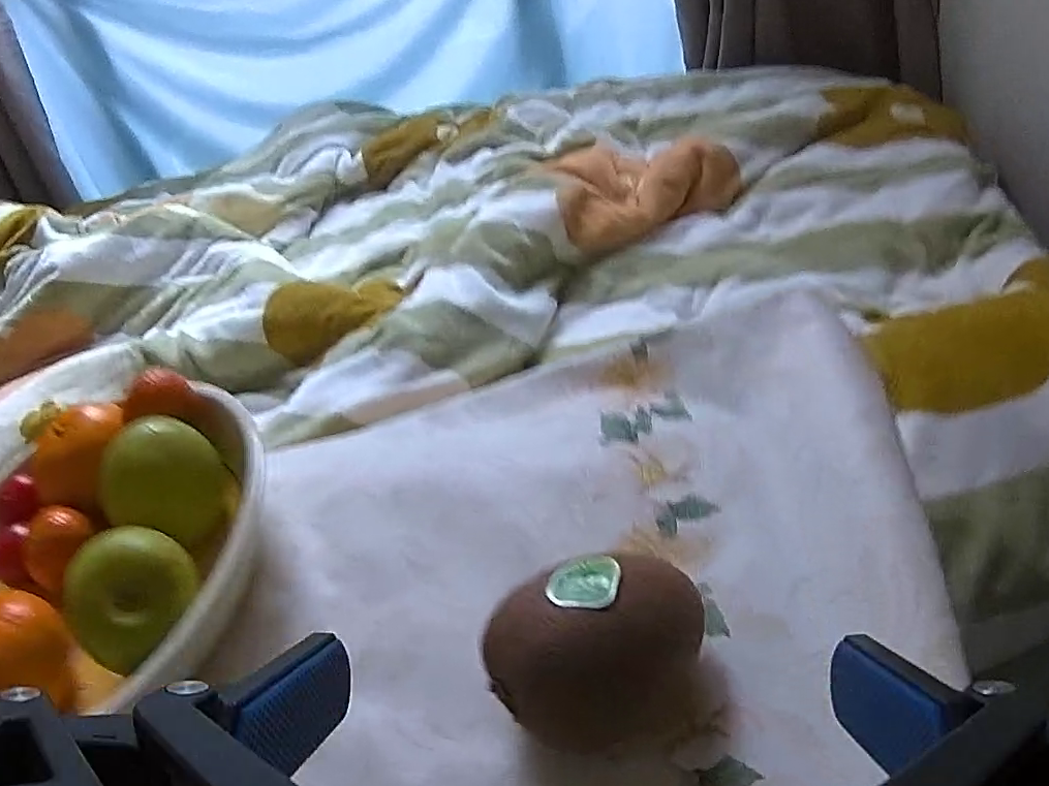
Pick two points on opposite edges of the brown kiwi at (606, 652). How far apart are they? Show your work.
Actual span ≈ 5.9 cm
Edges: (489, 677), (703, 633)
Span in pixels = √((703 - 489)² + (677 - 633)²) = 218 px
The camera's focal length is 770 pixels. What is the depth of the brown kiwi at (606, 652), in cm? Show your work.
Distance = focal length × actual span / span in pixels = 770 × 5.9 / 218 = 20.8 cm
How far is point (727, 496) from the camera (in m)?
0.264
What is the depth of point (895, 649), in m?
0.201
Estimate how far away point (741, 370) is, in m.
0.303
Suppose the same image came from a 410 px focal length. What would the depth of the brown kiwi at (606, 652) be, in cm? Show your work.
Distance = focal length × actual span / span in pixels = 410 × 5.9 / 218 = 11.1 cm
